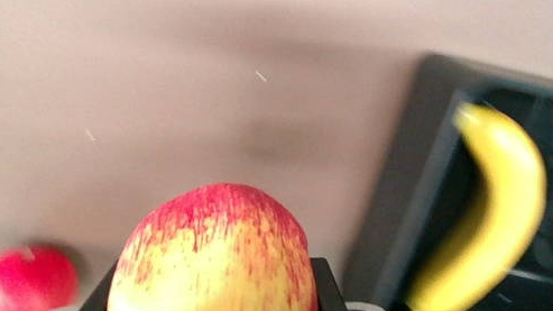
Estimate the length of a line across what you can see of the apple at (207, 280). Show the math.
Actual size: about 5.7 cm
Endpoints: (112, 280), (313, 280)
Size in the image = 313 - 112 = 201 px
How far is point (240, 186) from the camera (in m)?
0.144
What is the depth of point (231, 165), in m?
0.348
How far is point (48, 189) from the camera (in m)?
0.365
